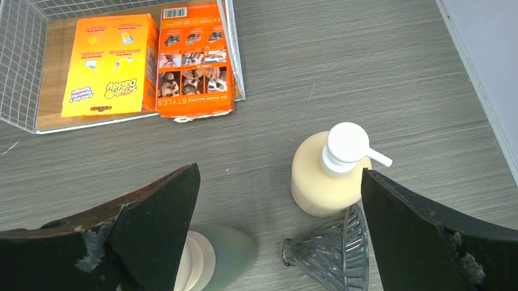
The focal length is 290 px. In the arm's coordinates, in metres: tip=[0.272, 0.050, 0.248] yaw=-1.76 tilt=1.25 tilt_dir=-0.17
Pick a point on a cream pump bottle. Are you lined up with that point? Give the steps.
Cream pump bottle: pixel (335, 153)
Going straight down, the gripper lands at: (290, 221)
Error right in the image ≈ 0.037 m
Error up in the image ≈ 0.027 m
Image right, in the arm's axes = (cos(yaw), sin(yaw)) = (cos(-1.76), sin(-1.76)) = (-0.188, -0.982)
Image up, in the arm's axes = (-sin(yaw), cos(yaw)) = (0.982, -0.188)
Move = error right × image right + error up × image up = 0.037 × (-0.188, -0.982) + 0.027 × (0.982, -0.188) = (0.020, -0.041) m
Goal = tip + move = (0.272, 0.050) + (0.020, -0.041) = (0.292, 0.009) m
Distance to move = √(0.020² + (-0.041)²) = 0.046 m
Lined up (within 0.02 m)? 0.046 ≥ 0.02, so no
